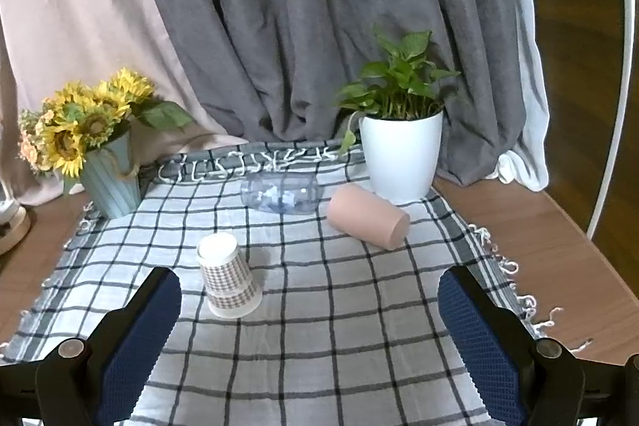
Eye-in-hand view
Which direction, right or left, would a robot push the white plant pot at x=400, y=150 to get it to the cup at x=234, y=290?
left

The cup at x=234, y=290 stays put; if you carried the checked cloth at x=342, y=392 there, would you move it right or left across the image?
left

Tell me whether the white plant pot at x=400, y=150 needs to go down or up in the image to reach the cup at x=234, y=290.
down

